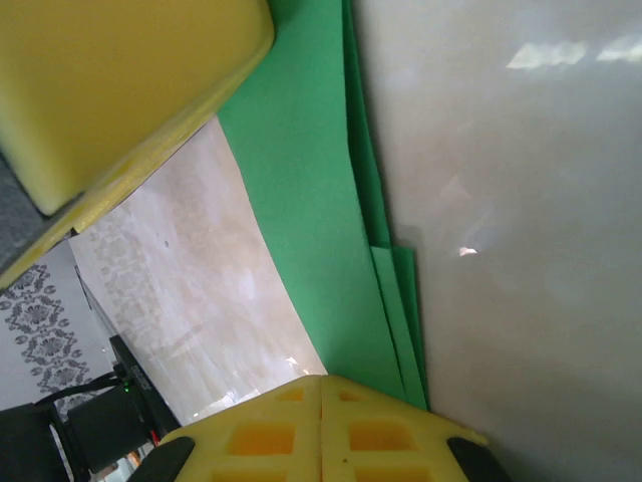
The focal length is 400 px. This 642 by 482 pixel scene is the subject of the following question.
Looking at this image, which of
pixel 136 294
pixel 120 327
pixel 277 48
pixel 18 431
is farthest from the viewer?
pixel 120 327

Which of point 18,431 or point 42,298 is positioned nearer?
point 18,431

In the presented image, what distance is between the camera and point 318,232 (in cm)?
7.5

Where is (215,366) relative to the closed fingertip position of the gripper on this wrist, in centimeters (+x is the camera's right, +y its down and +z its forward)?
(-4.6, 1.7, 7.6)

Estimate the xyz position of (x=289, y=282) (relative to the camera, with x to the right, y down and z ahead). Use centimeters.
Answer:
(-0.7, 0.9, 9.1)

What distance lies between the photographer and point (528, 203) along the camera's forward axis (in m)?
0.05

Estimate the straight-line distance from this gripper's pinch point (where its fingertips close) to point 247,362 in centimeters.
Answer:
5.1

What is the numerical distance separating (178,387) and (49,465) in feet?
0.46

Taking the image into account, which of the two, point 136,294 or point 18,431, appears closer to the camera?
point 136,294

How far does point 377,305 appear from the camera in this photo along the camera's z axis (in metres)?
0.07

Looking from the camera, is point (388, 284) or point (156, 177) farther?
point (156, 177)

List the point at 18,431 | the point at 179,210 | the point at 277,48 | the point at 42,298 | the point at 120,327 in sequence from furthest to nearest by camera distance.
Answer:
the point at 42,298 → the point at 120,327 → the point at 18,431 → the point at 179,210 → the point at 277,48

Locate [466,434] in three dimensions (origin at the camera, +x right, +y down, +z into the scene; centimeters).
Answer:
(2.4, 3.1, 6.4)

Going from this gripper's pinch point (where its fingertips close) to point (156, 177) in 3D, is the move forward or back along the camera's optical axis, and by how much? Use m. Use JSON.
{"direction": "forward", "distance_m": 0.053}

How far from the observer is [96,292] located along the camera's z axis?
445 millimetres

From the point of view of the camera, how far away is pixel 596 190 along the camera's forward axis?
40 millimetres

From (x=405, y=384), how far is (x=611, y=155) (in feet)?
0.17

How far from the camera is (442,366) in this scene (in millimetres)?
65

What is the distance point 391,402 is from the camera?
0.247 ft

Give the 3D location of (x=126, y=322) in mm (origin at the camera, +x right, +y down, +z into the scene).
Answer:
(-169, 67, 341)

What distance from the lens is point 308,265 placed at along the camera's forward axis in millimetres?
82

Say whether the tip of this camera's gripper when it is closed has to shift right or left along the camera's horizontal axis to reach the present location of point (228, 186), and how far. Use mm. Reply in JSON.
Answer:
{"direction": "left", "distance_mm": 25}

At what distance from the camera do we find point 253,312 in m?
0.12

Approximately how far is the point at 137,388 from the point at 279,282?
0.32m

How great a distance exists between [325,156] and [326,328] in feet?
0.13

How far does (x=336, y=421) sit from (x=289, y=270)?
34 millimetres
